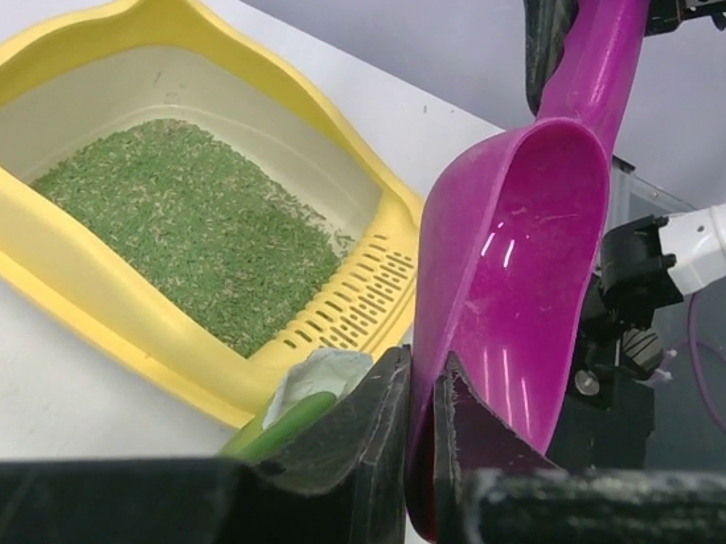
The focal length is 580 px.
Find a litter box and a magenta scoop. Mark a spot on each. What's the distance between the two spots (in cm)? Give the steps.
Litter box: at (135, 61), depth ≈ 52.4 cm
Magenta scoop: at (517, 204), depth ≈ 17.2 cm
Gap across the image ≈ 36.0 cm
Depth gap = 52.4 − 17.2 = 35.2 cm
Straight-line distance = √(gap across the image² + depth gap²) = √(36.0² + 35.2²) = 50.3 cm
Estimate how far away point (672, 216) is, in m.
0.539
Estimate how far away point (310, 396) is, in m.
0.304
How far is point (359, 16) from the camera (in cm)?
74.6
